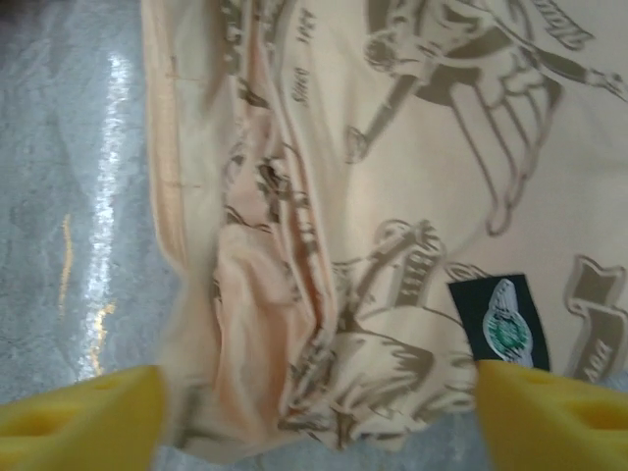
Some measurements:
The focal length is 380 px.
Question: From the tips of the fingers, how far forward along the approach axis is the black label (millimetres)? No need to be exact. Digits only.
Answer: 51

Question: From the jaws, how far left or right is the black label (millimetres)? No need to be exact. Digits only. Count right as positive.
Answer: 69

